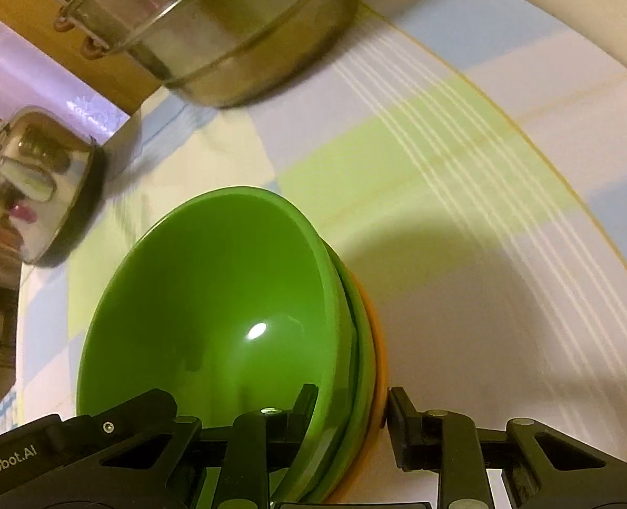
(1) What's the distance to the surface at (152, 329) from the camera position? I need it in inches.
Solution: Looks like 7.1 in.
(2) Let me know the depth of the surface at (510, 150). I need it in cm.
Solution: I'd say 23.1 cm.
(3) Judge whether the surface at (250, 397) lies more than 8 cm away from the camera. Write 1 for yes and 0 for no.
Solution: 1
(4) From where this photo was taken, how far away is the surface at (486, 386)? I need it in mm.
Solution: 185 mm, roughly.
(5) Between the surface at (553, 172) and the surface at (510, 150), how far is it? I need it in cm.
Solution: Just about 3.3 cm.
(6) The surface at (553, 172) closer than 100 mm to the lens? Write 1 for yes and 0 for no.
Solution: 0
